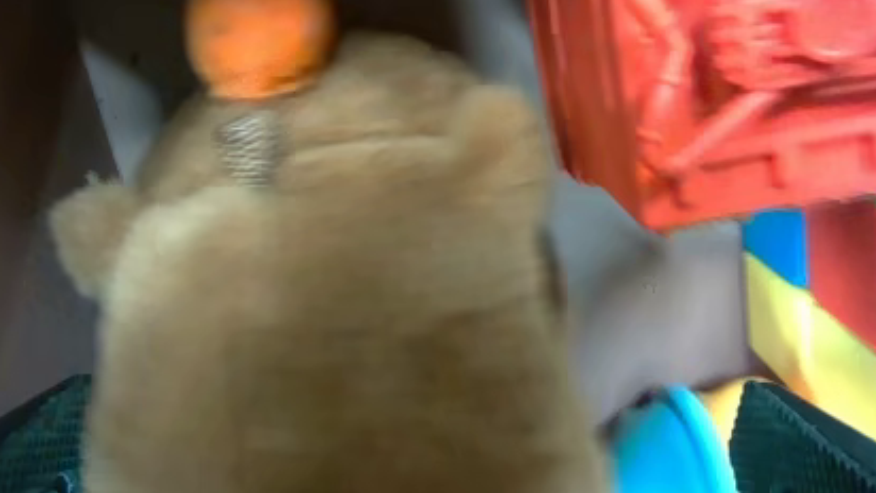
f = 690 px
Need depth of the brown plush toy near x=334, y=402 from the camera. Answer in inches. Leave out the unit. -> 3.4
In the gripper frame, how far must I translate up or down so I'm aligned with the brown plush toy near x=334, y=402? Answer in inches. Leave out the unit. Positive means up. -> 0.3
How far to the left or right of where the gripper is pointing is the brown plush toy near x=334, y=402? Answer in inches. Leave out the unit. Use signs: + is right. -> -0.4
